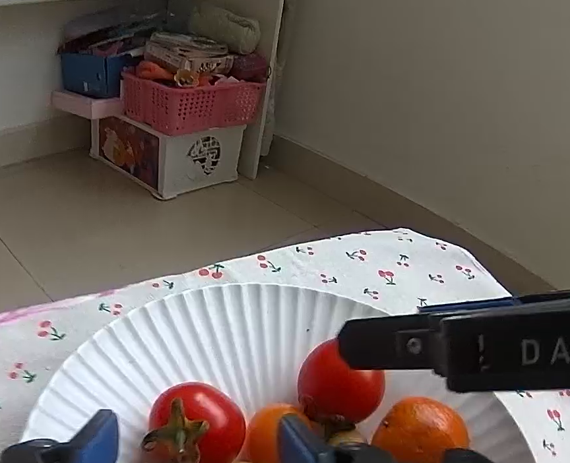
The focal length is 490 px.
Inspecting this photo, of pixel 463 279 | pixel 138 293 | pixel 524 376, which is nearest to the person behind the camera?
pixel 524 376

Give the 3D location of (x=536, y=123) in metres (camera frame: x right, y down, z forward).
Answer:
(0.505, -0.230, 0.876)

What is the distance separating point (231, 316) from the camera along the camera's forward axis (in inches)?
9.13

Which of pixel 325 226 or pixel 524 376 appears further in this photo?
pixel 325 226

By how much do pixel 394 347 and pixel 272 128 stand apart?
44.03 inches

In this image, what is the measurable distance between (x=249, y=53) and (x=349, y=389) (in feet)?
3.343

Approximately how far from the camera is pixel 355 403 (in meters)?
0.194

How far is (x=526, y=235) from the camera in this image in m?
0.952

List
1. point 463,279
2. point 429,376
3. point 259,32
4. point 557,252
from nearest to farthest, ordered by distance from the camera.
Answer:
point 429,376, point 463,279, point 557,252, point 259,32

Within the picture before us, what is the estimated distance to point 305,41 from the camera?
1143 millimetres

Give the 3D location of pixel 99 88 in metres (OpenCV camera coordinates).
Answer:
(-0.412, -0.345, 1.049)

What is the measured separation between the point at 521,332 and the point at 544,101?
3.049ft

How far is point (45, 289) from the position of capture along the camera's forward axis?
29.52 inches

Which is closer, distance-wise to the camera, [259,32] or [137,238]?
[137,238]

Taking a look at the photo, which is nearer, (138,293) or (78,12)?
(138,293)

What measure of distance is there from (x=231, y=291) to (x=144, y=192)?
0.914m

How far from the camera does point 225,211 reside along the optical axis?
1.084 m

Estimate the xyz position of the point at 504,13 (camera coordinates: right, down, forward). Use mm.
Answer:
(450, -444, 846)

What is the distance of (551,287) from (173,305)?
945mm

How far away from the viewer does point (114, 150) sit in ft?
3.797

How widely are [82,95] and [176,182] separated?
1.038 ft

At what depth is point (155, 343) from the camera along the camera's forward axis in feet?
0.674

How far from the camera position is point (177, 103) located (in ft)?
3.140
